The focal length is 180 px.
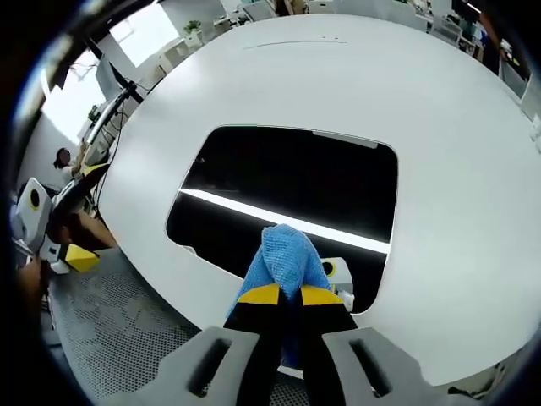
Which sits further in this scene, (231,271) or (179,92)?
(179,92)

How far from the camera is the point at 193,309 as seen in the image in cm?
14.7

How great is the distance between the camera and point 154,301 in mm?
158

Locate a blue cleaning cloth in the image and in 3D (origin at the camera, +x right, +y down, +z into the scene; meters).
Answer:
(286,258), at (0.004, 0.031, 0.101)

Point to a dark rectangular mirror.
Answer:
(287, 182)

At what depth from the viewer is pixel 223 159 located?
7.76 inches

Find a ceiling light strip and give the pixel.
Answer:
[279, 219]

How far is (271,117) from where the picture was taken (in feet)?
0.704

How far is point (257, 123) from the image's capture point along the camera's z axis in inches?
8.46

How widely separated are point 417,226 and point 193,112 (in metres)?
0.383

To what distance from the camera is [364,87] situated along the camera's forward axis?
0.676 feet

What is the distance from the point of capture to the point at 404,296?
0.109 m

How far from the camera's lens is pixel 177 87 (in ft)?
1.257

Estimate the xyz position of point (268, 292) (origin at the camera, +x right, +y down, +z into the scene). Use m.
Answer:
(-0.006, 0.049, 0.091)

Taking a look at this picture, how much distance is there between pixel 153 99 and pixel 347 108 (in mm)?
621

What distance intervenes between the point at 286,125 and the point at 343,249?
15.5cm

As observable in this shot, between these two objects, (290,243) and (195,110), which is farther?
(195,110)

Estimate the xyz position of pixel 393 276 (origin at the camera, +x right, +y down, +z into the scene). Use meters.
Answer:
(0.095, 0.059, 0.118)

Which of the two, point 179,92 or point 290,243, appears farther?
point 179,92

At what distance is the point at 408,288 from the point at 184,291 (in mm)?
219
